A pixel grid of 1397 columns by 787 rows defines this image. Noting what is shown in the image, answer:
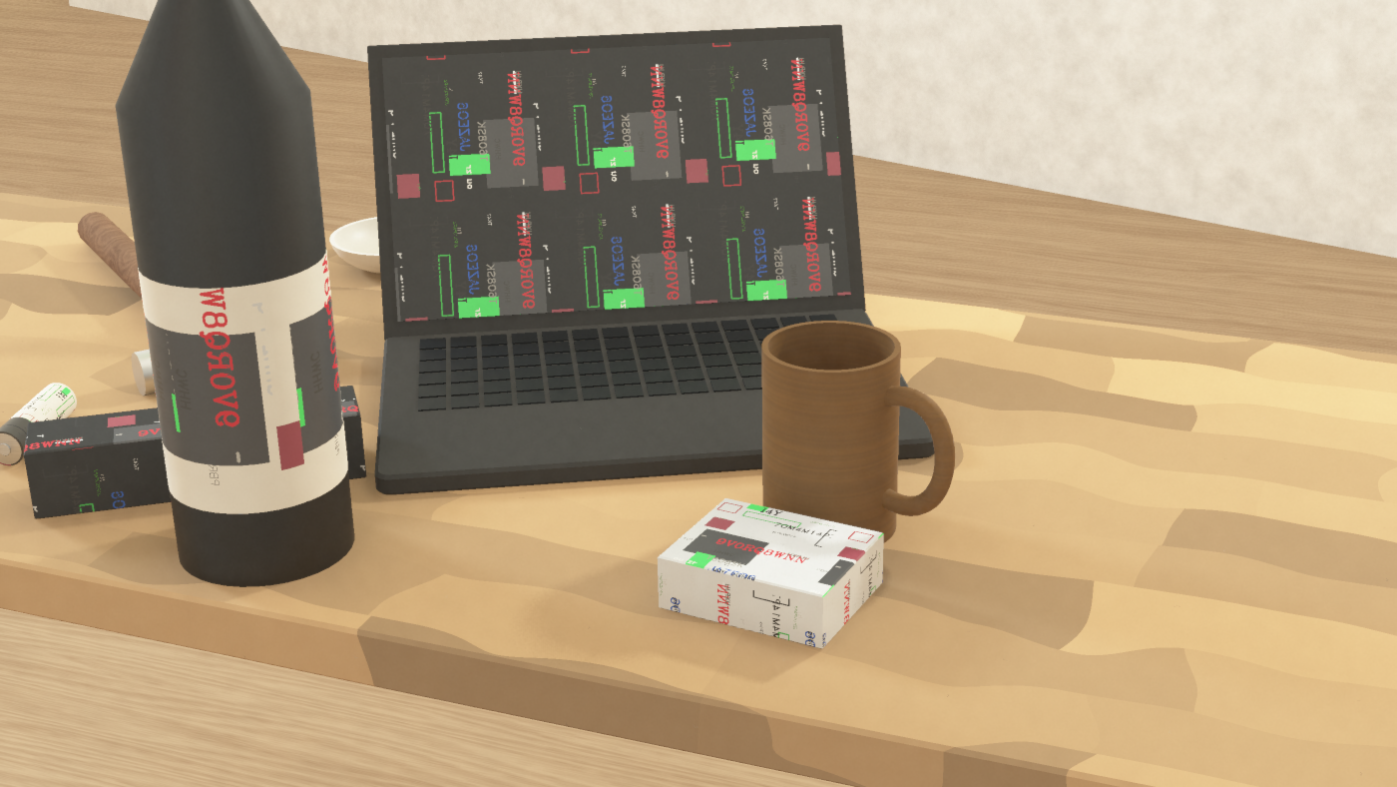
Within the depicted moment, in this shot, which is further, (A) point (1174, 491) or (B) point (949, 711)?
(A) point (1174, 491)

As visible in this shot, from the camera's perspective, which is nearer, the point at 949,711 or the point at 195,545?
the point at 949,711

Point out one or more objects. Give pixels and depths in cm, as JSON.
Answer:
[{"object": "mug", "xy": [843, 426], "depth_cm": 93.1}, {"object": "battery", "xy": [37, 409], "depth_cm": 109.3}]

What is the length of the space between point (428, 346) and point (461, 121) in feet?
0.490

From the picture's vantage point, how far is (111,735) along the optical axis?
2.218 meters

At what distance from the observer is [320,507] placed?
941mm

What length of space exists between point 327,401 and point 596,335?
0.978 feet

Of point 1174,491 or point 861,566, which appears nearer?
point 861,566

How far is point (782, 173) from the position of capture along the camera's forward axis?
1244 millimetres

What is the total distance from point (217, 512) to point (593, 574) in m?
0.184

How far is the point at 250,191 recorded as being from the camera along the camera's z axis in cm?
86.5

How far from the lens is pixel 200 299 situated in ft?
2.887

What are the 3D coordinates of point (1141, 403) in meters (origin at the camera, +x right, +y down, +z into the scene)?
(0.258, 0.006, 1.123)

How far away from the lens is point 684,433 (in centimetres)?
106.6

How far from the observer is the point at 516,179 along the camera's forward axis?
1226mm

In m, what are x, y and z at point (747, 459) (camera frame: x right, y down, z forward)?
(0.027, 0.036, 1.045)

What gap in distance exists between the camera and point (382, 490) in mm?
1027

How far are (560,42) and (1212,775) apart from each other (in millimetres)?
667
